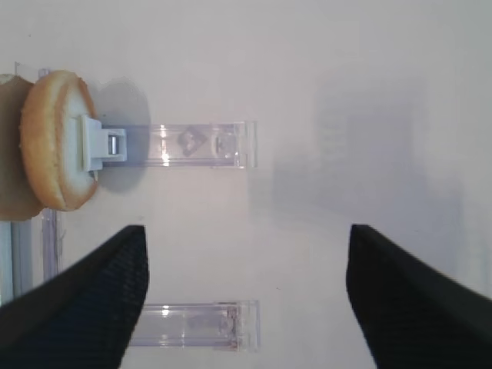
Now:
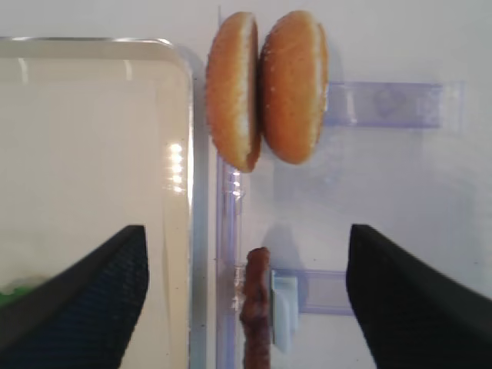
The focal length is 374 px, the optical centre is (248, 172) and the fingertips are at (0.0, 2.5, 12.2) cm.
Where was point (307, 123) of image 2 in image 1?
[46, 177]
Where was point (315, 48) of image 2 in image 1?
[48, 108]
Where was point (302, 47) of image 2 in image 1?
[34, 108]
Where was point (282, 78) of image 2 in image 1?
[22, 137]
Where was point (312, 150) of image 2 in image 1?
[61, 199]
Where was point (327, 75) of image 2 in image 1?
[58, 133]
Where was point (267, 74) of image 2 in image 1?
[18, 131]
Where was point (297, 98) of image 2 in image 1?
[31, 155]
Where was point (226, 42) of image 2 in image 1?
out of view
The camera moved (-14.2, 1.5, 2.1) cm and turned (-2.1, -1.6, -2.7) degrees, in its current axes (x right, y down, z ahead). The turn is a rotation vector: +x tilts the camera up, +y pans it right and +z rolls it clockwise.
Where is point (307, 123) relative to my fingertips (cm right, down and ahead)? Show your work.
In image 1: (46, 177)
Lens distortion: small
Without the rotation = (46, 177) rotated by (2.1, 1.6, 2.7) degrees = (59, 154)
Disparity in x = 59 - 307 = -248 px
Pixels from centre = 59 - 248 = -189 px
Depth = (focal length × move right - pixels from centre × move ahead) / disparity = (374 × (-14.2) - (-189) × 2.1) / (-248) = (-5310.8 - (-396.9)) / (-248) = -4913.9 / (-248) = 19.8 cm
Right of the camera = (x - centre x) × depth / focal length = (307 - 248) × 19.8 / 374 = 3.1 cm
Down from the camera = (y - centre y) × depth / focal length = (123 - 172) × 19.8 / 374 = -2.6 cm
Offset = (right, down, depth) - fingertips = (3.1, -2.6, 19.8) - (0.0, 2.5, 12.2) = (3.1, -5.1, 7.6) cm
Between the fingers? no
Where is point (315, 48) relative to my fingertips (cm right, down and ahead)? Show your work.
In image 1: (48, 108)
Lens distortion: small
Without the rotation = (48, 108) rotated by (2.1, 1.6, 2.7) degrees = (63, 86)
Disparity in x = 63 - 315 = -252 px
Pixels from centre = 63 - 248 = -185 px
Depth = (focal length × move right - pixels from centre × move ahead) / disparity = (374 × (-14.2) - (-185) × 2.1) / (-252) = (-5310.8 - (-388.5)) / (-252) = -4922.3 / (-252) = 19.5 cm
Right of the camera = (x - centre x) × depth / focal length = (315 - 248) × 19.5 / 374 = 3.5 cm
Down from the camera = (y - centre y) × depth / focal length = (48 - 172) × 19.5 / 374 = -6.5 cm
Offset = (right, down, depth) - fingertips = (3.5, -6.5, 19.5) - (0.0, 2.5, 12.2) = (3.5, -9.0, 7.3) cm
Between the fingers? no
